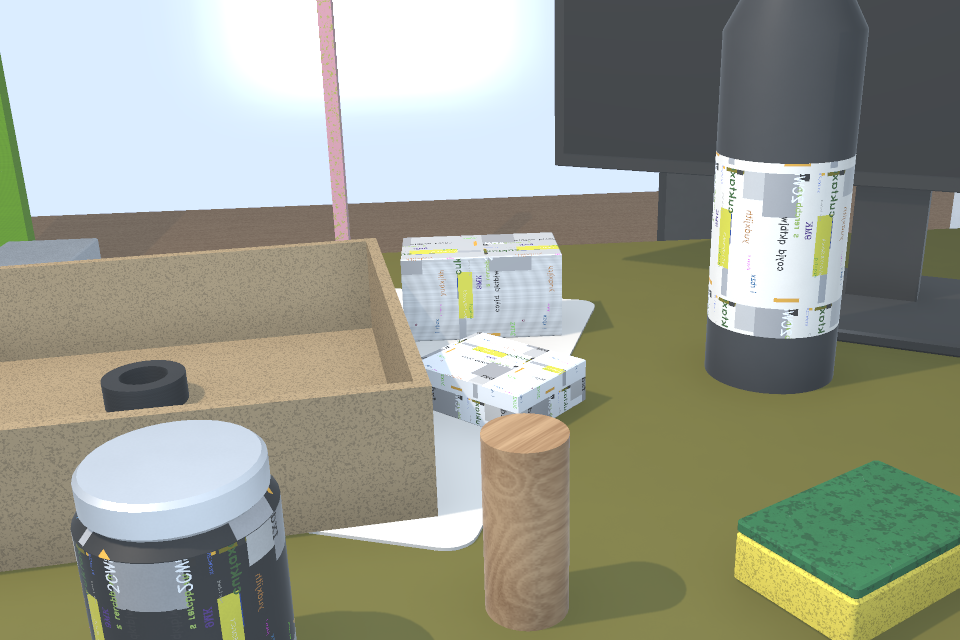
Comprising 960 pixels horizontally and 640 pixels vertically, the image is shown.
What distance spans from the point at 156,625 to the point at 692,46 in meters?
0.634

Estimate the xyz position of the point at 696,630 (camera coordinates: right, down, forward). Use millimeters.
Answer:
(94, 135, 422)

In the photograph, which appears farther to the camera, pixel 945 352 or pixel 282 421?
pixel 945 352

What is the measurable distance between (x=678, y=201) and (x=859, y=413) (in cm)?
270.9

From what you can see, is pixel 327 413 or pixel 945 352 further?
pixel 945 352

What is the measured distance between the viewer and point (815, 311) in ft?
2.079

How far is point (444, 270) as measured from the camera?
739 millimetres

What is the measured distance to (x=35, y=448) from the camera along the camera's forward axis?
459 mm

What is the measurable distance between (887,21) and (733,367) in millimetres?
295

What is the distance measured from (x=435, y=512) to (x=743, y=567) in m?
0.159

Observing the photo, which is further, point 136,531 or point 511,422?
point 511,422

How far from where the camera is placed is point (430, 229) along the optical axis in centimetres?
455.5

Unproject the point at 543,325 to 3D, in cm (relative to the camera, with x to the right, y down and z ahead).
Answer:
(4.9, 0.4, 75.7)

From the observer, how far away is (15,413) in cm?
64.4

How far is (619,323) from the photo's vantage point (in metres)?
0.789

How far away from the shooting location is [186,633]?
13.48 inches

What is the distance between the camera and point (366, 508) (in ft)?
1.651
